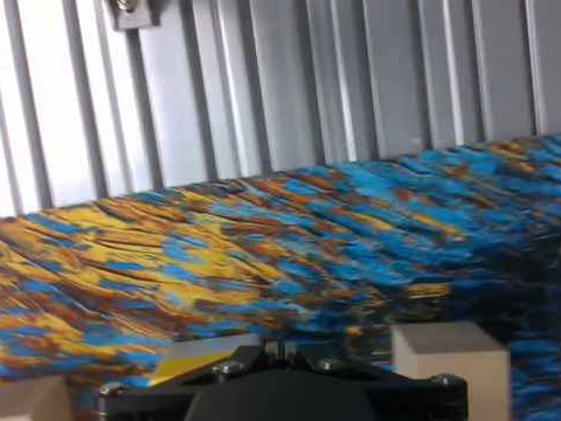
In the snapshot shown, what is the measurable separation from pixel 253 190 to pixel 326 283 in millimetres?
88

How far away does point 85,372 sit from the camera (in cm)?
39.2

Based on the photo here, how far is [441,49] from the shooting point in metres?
0.378

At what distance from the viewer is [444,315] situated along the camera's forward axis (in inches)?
15.45

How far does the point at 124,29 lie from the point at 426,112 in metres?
0.222

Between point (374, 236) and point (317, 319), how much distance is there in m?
0.075

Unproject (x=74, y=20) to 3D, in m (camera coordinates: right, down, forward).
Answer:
(-0.144, -0.132, 0.371)

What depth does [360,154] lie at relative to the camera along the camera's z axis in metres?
0.383

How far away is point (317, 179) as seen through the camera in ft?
1.253

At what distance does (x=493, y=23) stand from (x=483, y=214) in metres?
0.137

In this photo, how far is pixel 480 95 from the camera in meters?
0.381

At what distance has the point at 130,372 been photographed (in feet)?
1.285

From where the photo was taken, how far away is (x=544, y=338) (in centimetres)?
39.6

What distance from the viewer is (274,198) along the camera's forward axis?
0.383 metres

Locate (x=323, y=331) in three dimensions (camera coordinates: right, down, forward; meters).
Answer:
(0.032, 0.090, 0.392)

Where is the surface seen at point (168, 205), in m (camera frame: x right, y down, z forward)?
(-0.080, -0.004, 0.382)

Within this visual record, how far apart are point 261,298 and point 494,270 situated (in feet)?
0.572

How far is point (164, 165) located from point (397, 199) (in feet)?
0.562
